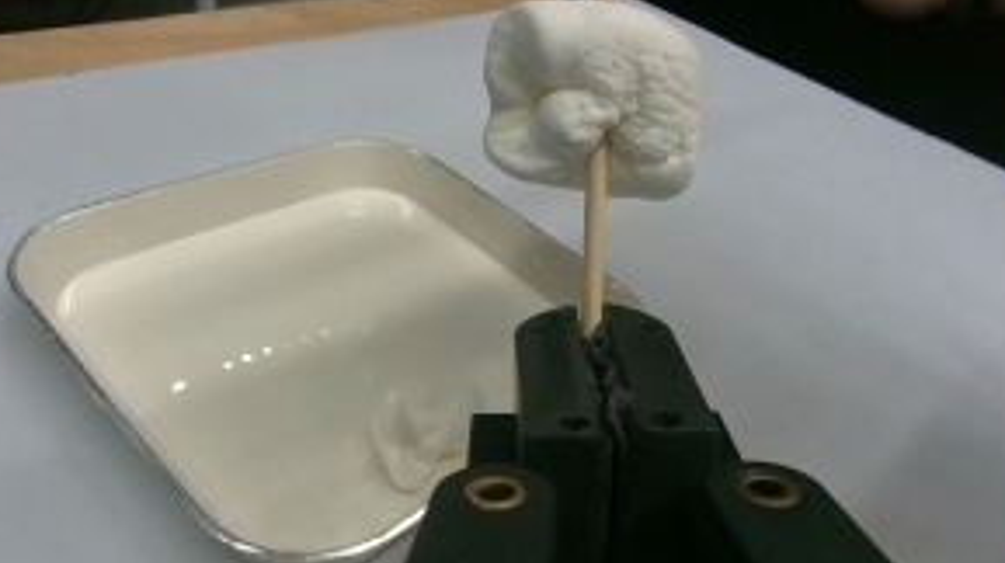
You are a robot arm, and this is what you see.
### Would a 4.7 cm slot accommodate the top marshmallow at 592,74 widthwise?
yep

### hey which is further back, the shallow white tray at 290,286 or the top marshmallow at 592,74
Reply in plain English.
Between the shallow white tray at 290,286 and the top marshmallow at 592,74, the object deeper in the scene is the shallow white tray.

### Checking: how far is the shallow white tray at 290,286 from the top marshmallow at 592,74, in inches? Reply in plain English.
distance from the shallow white tray at 290,286 to the top marshmallow at 592,74 is roughly 6.5 in

